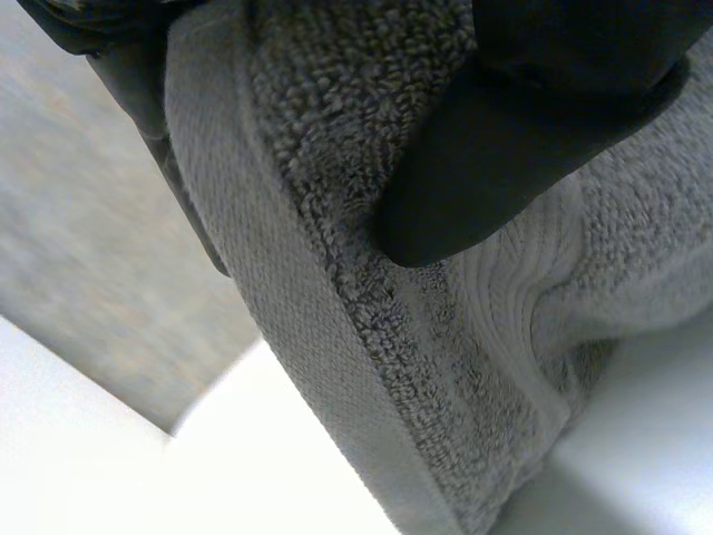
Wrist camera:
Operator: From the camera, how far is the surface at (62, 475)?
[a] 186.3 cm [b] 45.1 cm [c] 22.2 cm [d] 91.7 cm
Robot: b
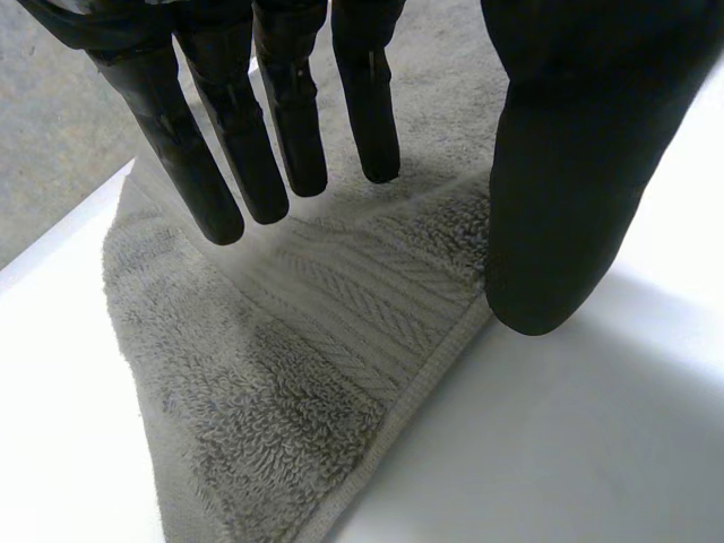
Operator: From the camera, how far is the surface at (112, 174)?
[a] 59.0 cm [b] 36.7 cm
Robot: a
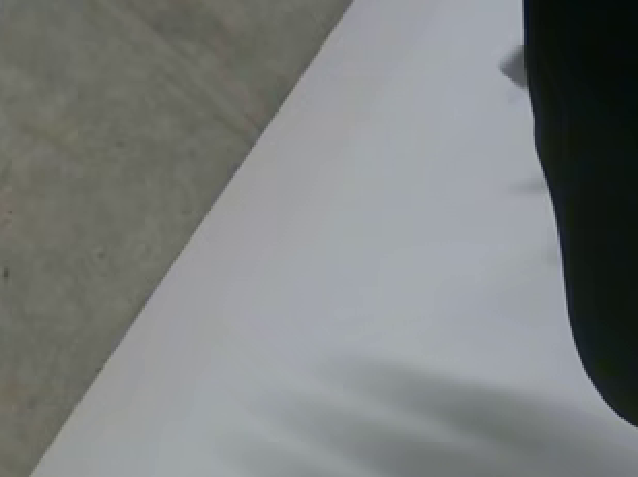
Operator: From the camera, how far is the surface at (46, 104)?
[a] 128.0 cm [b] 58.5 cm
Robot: b
